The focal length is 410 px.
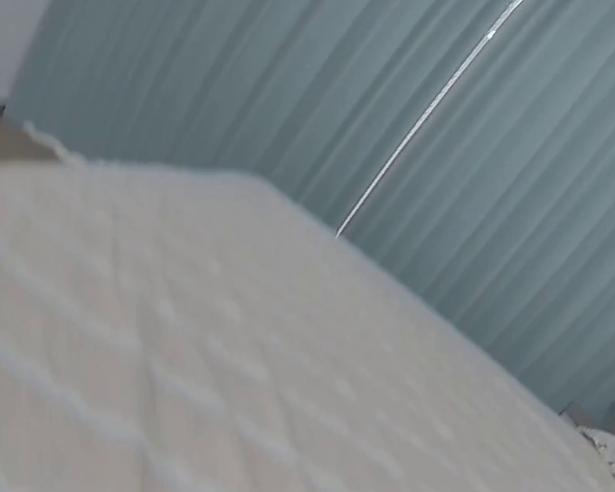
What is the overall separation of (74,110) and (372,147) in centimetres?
129.9

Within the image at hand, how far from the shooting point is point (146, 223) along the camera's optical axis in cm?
51.1

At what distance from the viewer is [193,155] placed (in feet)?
5.500

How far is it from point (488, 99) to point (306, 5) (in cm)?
74.1

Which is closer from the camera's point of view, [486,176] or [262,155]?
[486,176]

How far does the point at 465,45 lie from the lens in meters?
1.436

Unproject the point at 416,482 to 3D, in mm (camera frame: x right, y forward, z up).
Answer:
(112, 352, -232)

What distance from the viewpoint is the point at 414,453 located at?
1.315 feet

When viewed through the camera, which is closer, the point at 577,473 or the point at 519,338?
the point at 577,473

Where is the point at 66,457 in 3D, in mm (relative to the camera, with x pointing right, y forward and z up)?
(-134, 180, -105)

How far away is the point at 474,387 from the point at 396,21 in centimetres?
131.3

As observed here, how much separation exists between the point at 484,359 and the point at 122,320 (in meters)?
1.103

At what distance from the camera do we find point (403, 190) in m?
1.558

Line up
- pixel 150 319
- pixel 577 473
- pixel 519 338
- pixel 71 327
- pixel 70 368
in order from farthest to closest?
1. pixel 519 338
2. pixel 577 473
3. pixel 150 319
4. pixel 71 327
5. pixel 70 368

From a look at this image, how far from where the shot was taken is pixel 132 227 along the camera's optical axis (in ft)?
1.571

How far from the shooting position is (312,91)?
1.563 metres

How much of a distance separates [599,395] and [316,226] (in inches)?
60.33

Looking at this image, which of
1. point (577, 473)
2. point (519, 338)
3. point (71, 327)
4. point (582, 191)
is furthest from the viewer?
point (519, 338)

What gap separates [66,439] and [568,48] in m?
1.825

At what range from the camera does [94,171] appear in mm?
565

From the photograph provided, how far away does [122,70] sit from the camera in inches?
65.68

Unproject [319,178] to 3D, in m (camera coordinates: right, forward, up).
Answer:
(0.043, 1.605, 0.260)

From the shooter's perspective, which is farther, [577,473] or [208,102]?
[208,102]
